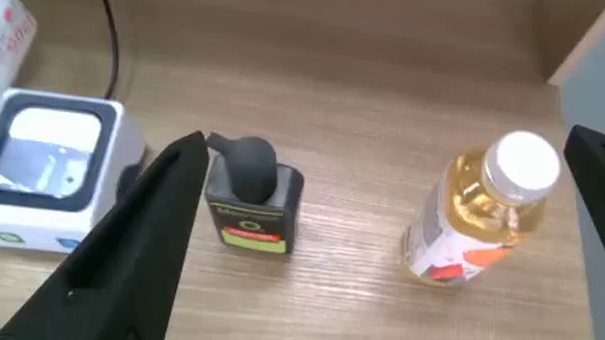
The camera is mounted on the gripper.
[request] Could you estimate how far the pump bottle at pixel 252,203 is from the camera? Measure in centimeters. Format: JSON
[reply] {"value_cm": 31.6}
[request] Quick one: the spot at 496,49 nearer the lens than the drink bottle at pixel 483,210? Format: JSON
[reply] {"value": false}
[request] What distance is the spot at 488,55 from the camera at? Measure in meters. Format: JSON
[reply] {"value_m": 0.530}
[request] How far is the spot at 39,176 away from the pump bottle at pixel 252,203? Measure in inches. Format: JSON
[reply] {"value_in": 6.8}
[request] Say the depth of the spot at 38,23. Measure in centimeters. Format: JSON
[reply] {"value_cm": 49.8}
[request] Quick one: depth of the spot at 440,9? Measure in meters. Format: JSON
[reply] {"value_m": 0.554}
